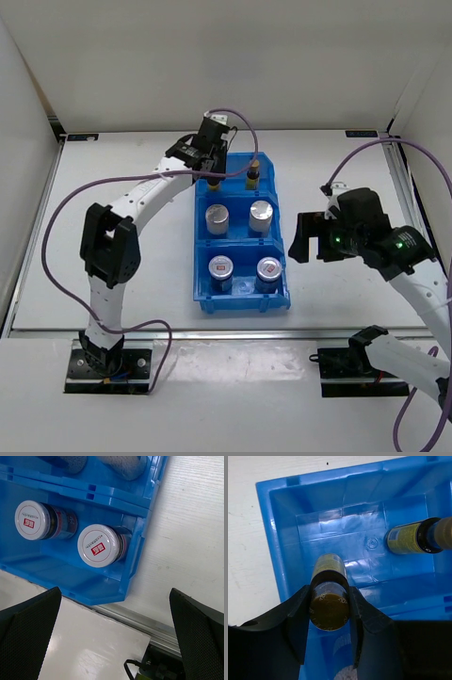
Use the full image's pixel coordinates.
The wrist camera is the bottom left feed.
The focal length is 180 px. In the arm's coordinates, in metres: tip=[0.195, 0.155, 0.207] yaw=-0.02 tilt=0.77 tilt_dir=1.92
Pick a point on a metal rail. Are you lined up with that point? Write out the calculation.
Metal rail: at (159, 631)
Going straight down, the gripper lands at: (154, 561)
Gap right in the picture: about 0.015 m
Gap up in the picture: about -0.137 m
Picture right, in the arm's axes = (cos(yaw), sin(yaw)) = (cos(-0.02), sin(-0.02)) = (1.000, -0.020)
Picture up, in the arm's axes = (-sin(yaw), cos(yaw)) = (0.020, 1.000)
Move = gap right * picture right + gap up * picture up = 0.015 * (1.000, -0.020) + (-0.137) * (0.020, 1.000) = (0.012, -0.137) m
New position = tip + move = (0.195, 0.155) + (0.012, -0.137) = (0.207, 0.018) m
Length of the move = sqrt(0.012^2 + (-0.137)^2) = 0.138 m
Lined up (within 0.02 m)? 0.138 >= 0.02, so no
